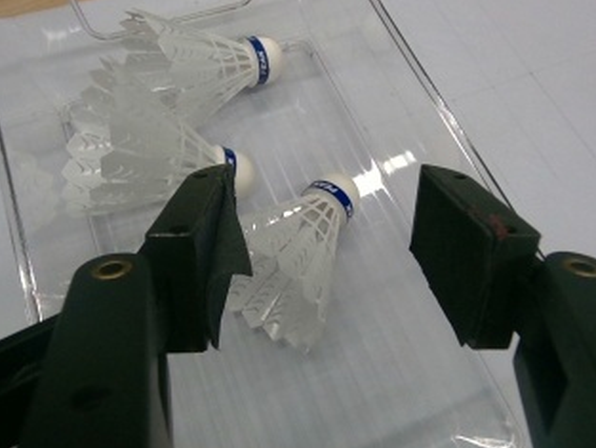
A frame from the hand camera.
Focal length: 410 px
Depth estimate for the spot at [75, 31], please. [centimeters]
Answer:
The camera is 25.5 centimeters from the spot at [75, 31].
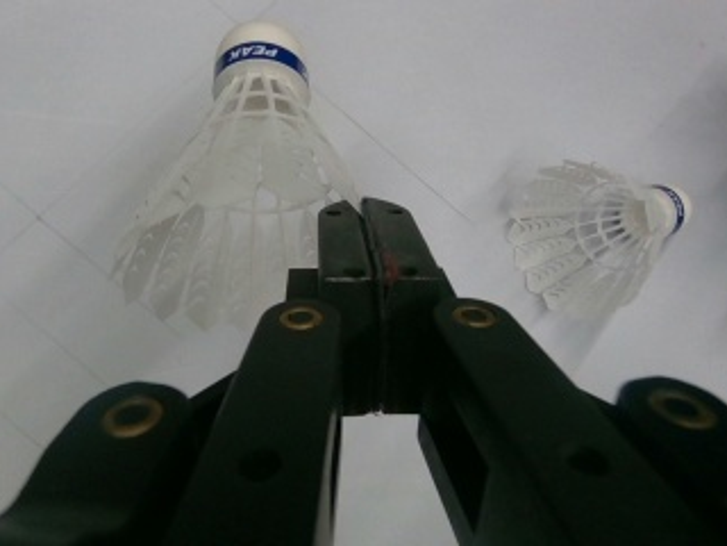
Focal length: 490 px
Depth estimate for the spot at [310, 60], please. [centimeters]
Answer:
The camera is 22.4 centimeters from the spot at [310, 60].
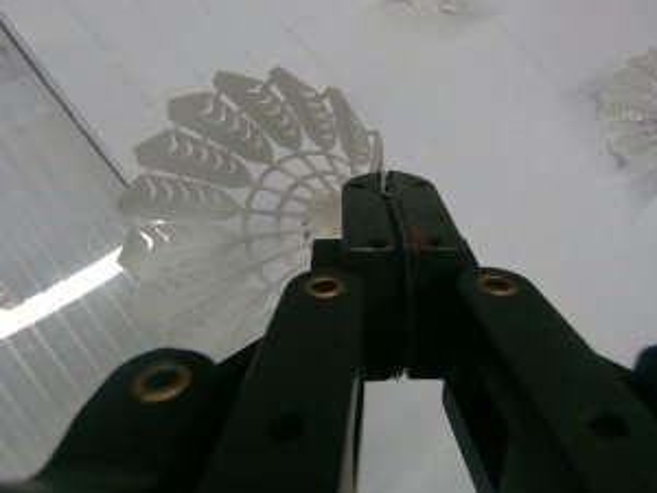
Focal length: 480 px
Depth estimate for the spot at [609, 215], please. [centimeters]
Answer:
The camera is 26.8 centimeters from the spot at [609, 215].
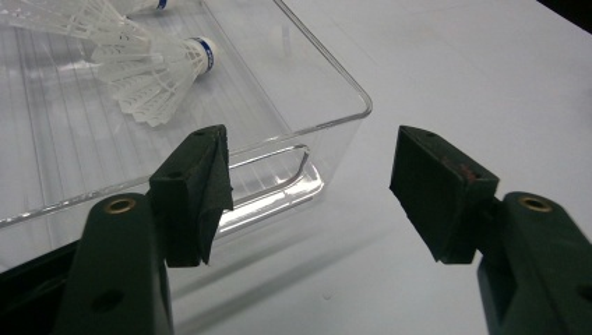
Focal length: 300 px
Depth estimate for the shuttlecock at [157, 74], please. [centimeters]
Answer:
The camera is 21.5 centimeters from the shuttlecock at [157, 74].
